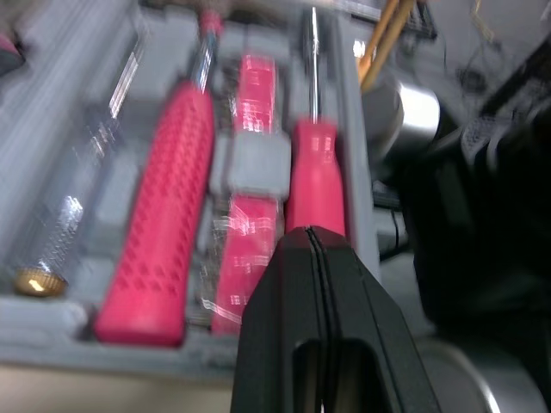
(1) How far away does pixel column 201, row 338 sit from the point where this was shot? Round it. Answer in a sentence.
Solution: Its depth is about 9 cm.
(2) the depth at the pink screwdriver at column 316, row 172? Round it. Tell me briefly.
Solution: Roughly 13 cm from the viewpoint.
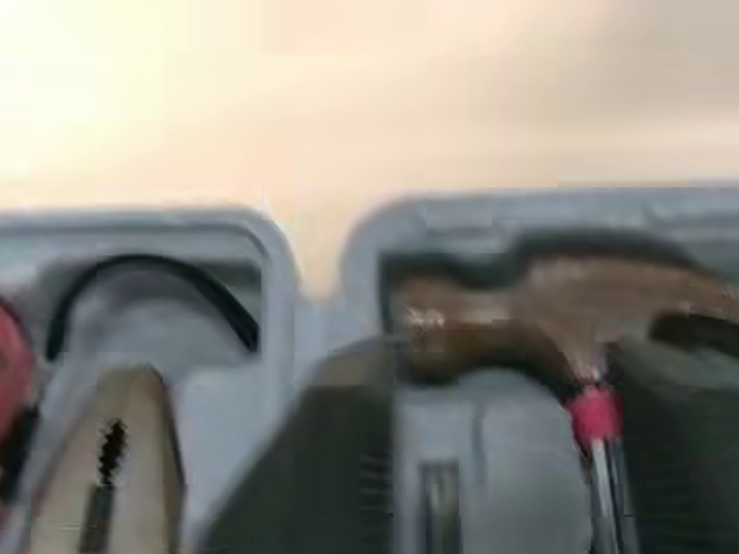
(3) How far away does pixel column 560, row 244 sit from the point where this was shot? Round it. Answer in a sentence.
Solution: Its depth is about 15 cm.
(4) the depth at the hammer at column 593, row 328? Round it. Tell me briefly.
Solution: Roughly 14 cm from the viewpoint.
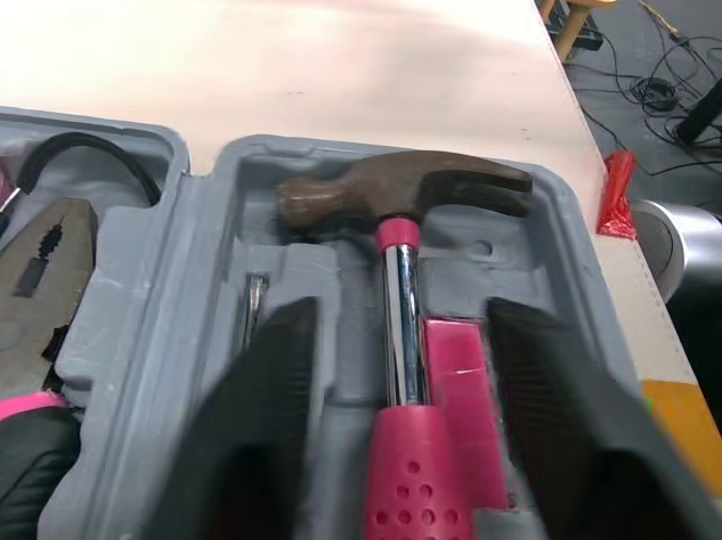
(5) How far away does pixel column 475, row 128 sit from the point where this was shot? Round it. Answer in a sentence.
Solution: Its depth is about 19 cm.
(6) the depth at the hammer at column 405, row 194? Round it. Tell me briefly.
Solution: Roughly 14 cm from the viewpoint.
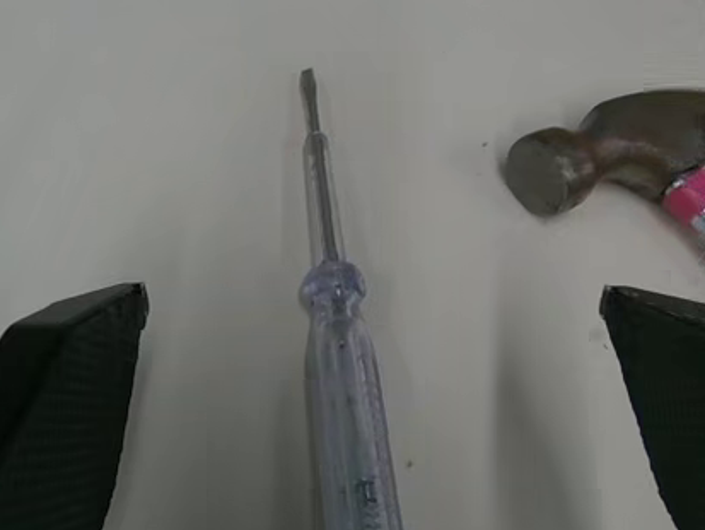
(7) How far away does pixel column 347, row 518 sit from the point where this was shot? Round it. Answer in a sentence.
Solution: Its depth is about 11 cm.
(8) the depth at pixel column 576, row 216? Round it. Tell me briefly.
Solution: Roughly 16 cm from the viewpoint.
